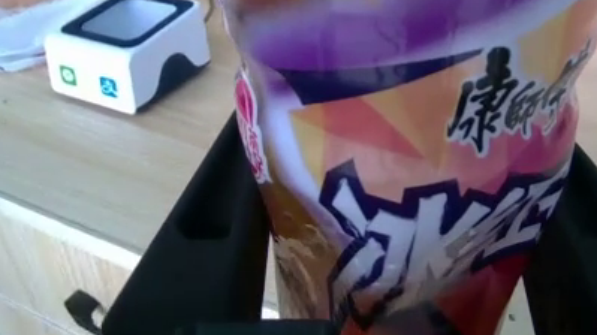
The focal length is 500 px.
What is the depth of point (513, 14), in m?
0.06
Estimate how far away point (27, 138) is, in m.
0.40
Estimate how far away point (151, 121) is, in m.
0.42
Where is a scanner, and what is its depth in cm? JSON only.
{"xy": [126, 50], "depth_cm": 39.0}
